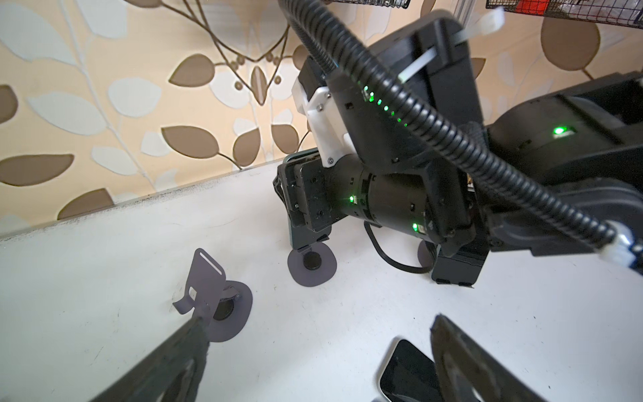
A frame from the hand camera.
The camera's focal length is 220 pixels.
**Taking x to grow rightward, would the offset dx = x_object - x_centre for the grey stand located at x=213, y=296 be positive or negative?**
negative

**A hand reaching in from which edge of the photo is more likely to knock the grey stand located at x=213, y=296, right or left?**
left

